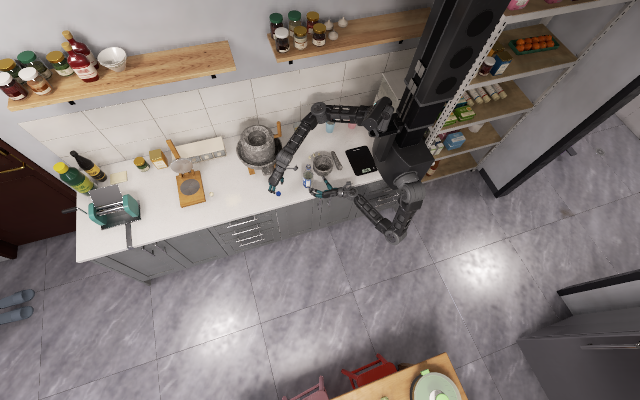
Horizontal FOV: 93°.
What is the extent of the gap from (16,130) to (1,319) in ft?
5.70

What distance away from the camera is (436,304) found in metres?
2.58

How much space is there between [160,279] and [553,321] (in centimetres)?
334.5

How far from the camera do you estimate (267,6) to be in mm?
1436

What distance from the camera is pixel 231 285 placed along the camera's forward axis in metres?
2.56

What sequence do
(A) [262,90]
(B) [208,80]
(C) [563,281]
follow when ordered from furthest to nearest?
(C) [563,281]
(A) [262,90]
(B) [208,80]

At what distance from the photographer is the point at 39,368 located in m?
2.23

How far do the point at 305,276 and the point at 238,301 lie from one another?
589 millimetres

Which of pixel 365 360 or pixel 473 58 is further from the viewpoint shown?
pixel 365 360

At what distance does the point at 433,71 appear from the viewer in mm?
1063

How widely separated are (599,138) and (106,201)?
191.24 inches

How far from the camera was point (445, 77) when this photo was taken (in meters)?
1.09

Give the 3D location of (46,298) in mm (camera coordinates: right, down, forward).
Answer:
(-2204, 794, 2438)

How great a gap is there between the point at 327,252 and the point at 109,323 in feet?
6.00

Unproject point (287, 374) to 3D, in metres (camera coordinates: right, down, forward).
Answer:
(-0.246, 1.321, 2.291)

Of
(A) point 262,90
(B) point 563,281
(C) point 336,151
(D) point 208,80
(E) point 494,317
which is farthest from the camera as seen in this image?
(B) point 563,281

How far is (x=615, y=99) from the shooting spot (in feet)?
6.22

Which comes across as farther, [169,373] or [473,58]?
[169,373]

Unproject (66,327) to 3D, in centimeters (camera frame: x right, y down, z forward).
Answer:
(-197.2, 99.2, 235.3)

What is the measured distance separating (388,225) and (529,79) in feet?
5.96

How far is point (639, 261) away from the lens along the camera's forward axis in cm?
285.2

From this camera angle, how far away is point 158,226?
5.938 feet

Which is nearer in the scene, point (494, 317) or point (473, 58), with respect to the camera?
point (473, 58)
